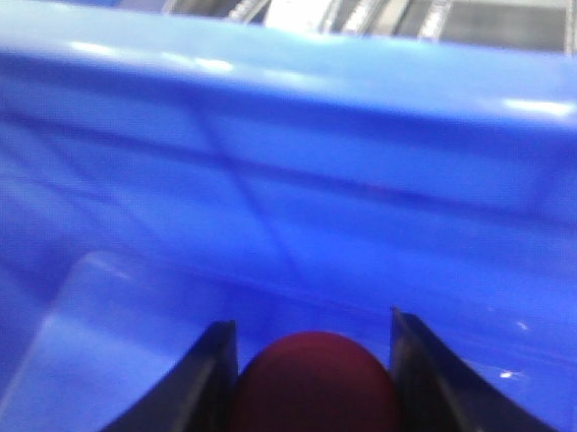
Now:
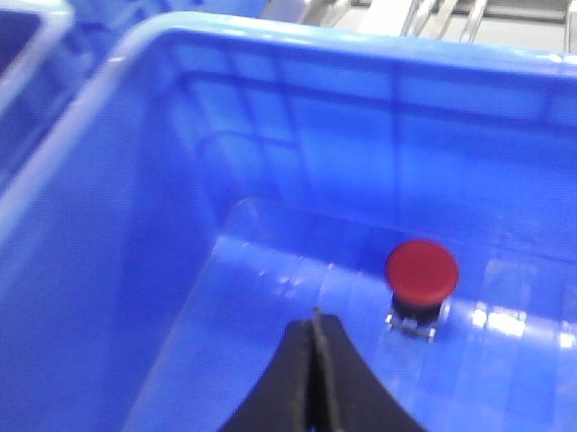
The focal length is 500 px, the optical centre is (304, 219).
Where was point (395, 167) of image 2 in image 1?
[274, 239]
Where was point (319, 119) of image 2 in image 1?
[117, 169]
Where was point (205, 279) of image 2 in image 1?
[24, 386]
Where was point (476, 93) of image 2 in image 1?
[376, 150]
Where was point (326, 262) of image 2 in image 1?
hidden
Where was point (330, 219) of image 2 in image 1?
[213, 282]
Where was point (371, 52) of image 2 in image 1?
[131, 61]
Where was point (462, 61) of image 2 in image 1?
[329, 85]
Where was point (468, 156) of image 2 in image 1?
[389, 239]
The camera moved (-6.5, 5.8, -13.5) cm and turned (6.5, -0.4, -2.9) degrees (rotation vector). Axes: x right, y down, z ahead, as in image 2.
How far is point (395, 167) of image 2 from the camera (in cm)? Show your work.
Same point in image 1: (274, 239)
Lens distortion: small
With the camera's turn undone = (274, 239) rotated by (-6.5, 0.4, 2.9) degrees = (275, 295)
Parallax in y = 295 - 167 = 128 px
Pixels from centre = 295 - 219 = 76 px
Depth = (focal length * move down - pixels from centre * move ahead) / parallax = (500 * 5.8 - 76 * (-13.5)) / 128 = (2900 - (-1026)) / 128 = 3926 / 128 = 30.7 cm
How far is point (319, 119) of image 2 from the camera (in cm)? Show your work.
Same point in image 1: (117, 169)
Lens distortion: small
With the camera's turn undone = (117, 169) rotated by (-6.5, 0.4, 2.9) degrees = (123, 217)
Parallax in x = 123 - 319 = -196 px
Pixels from centre = 123 - 304 = -181 px
Depth = (focal length * move right - pixels from centre * move ahead) / parallax = (500 * (-6.5) - (-181) * (-13.5)) / (-196) = (-3250 - 2443.5) / (-196) = -5693.5 / (-196) = 29.0 cm
